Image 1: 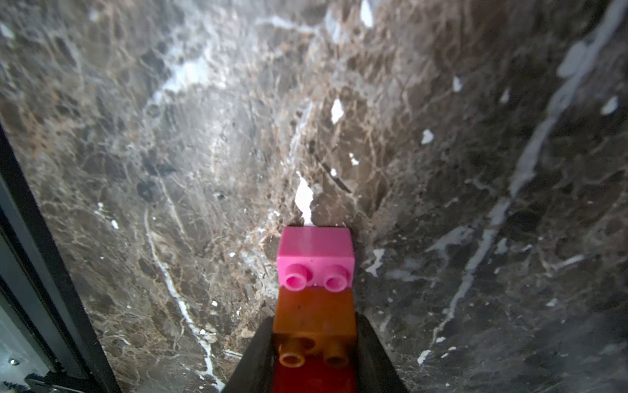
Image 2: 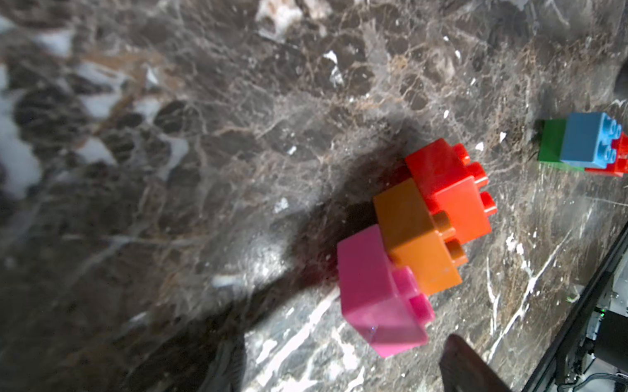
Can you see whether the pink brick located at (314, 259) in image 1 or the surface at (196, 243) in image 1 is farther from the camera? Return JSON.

{"result": "surface at (196, 243) in image 1"}

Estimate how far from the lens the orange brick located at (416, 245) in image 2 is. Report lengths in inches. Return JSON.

{"result_in": 3.7}

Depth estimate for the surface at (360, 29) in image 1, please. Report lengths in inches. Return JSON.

{"result_in": 2.6}

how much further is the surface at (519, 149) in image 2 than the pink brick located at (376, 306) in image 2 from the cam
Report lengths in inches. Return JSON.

{"result_in": 4.1}

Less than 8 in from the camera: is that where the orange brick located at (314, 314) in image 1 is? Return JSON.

{"result": true}

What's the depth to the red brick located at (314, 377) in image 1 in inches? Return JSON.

{"result_in": 3.1}

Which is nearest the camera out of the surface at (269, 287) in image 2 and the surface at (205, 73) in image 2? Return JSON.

{"result": "surface at (205, 73) in image 2"}

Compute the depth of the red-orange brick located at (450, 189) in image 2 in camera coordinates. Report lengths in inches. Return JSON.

{"result_in": 3.9}

